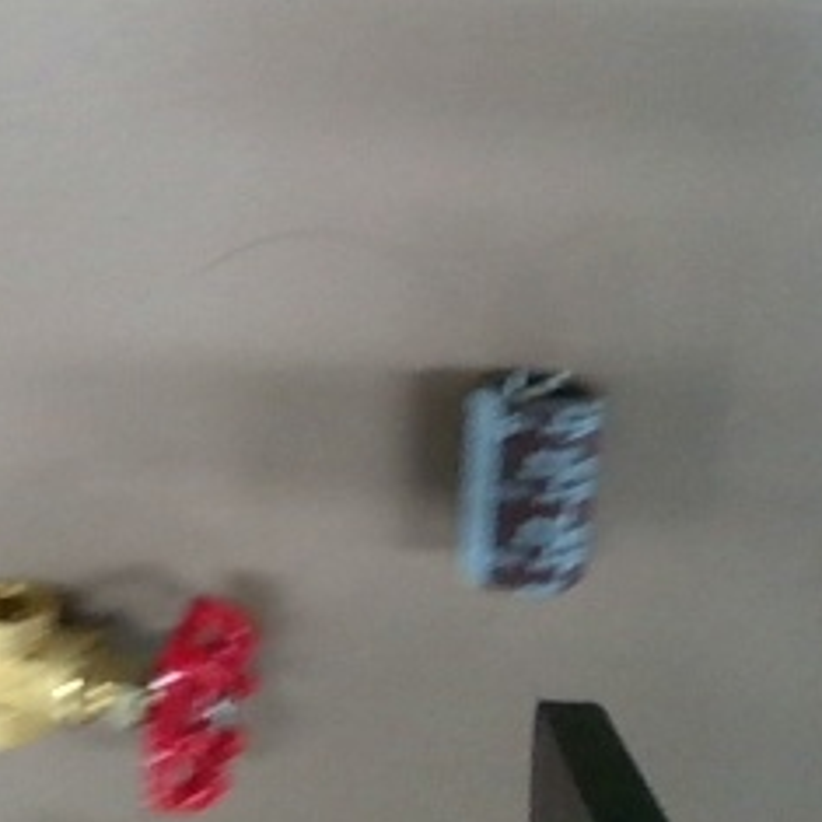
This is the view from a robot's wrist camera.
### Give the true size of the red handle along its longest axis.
48 millimetres

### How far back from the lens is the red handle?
307 millimetres

